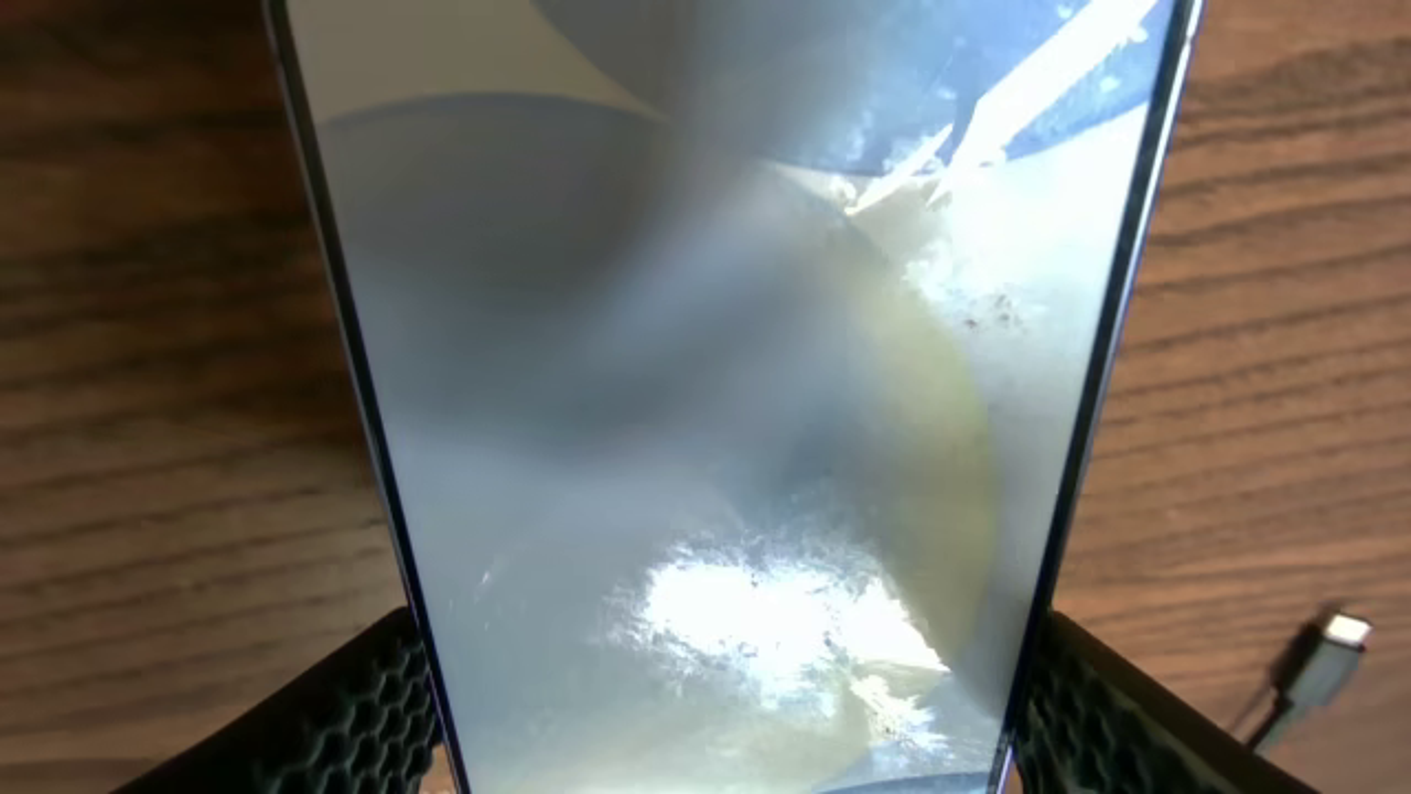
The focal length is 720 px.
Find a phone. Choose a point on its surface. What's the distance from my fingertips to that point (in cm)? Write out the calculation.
Where the fingertips would meet: pixel (700, 652), depth: about 9.5 cm
Phone: pixel (733, 232), depth: about 6.6 cm
Forward = object depth - fingertip depth = 6.6 - 9.5 = -2.9 cm
Right of the fingertips: about 0.3 cm
Down from the fingertips: about -4.9 cm
Distance = sqrt(forward^2 + right^2 + down^2) = sqrt((-2.9)^2 + 0.3^2 + (-4.9)^2) = 5.7 cm
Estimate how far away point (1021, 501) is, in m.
0.08
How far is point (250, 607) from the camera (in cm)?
10.6
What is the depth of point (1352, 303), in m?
0.12
